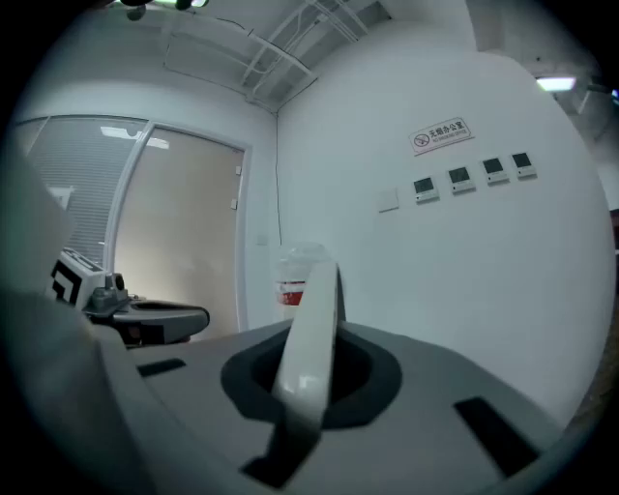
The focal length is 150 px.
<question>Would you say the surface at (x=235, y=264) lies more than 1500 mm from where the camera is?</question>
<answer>No</answer>
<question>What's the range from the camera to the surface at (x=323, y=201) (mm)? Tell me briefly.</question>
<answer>Close to 815 mm.</answer>
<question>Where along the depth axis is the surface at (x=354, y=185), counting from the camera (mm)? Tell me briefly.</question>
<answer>673 mm from the camera.</answer>
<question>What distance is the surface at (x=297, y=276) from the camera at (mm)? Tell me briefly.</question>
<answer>I'd say 582 mm.</answer>
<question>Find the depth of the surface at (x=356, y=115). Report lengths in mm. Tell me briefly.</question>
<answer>Depth: 660 mm.</answer>
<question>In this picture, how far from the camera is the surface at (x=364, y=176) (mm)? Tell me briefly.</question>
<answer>Looks like 634 mm.</answer>
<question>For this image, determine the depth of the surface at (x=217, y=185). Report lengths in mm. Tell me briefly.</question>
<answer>I'd estimate 1051 mm.</answer>
